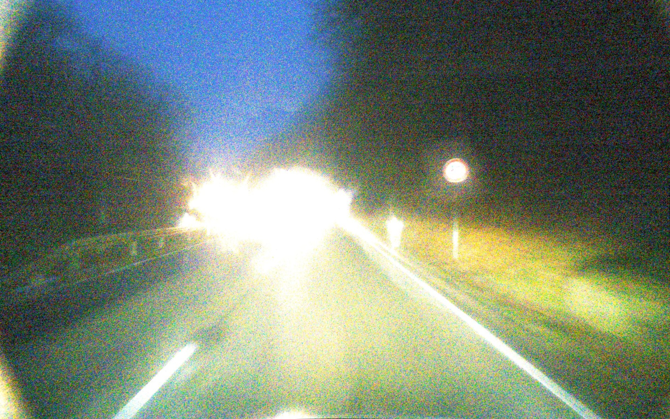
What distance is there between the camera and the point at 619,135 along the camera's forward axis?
12.8 metres

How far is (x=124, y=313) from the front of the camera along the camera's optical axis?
7844 millimetres

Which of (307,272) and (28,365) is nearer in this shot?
(28,365)

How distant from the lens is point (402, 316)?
7.97m

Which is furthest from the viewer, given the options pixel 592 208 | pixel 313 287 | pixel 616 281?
pixel 592 208

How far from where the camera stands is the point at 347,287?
35.0 feet

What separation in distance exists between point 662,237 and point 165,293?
7.77 m

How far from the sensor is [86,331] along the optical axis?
688cm

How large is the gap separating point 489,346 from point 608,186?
7.55 metres

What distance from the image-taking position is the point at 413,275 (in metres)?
12.9

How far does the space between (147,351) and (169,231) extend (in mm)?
18923

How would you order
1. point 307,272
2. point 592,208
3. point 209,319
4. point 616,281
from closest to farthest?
point 616,281, point 209,319, point 592,208, point 307,272

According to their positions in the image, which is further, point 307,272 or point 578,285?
point 307,272

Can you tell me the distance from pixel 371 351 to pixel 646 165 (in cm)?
902

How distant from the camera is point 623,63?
12100 mm

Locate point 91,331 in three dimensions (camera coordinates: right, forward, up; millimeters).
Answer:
(-3025, 6838, -1453)

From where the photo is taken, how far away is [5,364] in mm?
5439

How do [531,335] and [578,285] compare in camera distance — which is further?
[578,285]

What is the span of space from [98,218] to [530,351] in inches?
886

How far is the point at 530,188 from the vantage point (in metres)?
17.3

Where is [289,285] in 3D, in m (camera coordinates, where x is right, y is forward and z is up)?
(-0.98, 10.90, -1.45)

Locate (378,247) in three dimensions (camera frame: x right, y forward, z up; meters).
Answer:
(1.48, 21.76, -1.52)

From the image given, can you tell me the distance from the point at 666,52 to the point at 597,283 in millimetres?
7063
